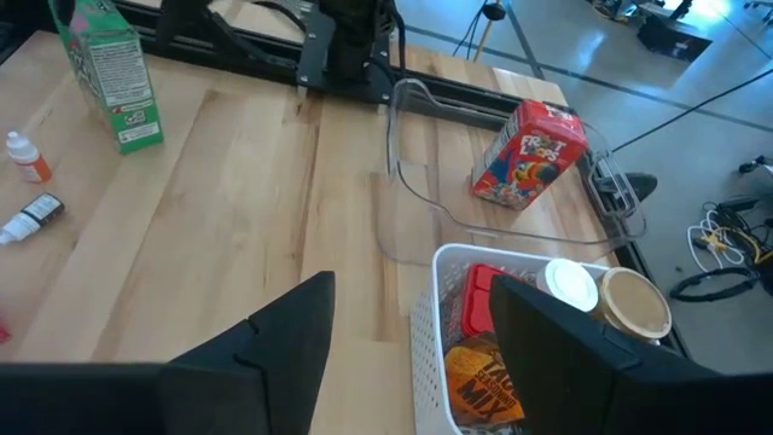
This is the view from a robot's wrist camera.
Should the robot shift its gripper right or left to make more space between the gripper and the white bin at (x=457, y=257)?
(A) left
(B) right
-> (A) left
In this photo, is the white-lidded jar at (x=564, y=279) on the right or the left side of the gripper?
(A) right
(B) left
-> (A) right
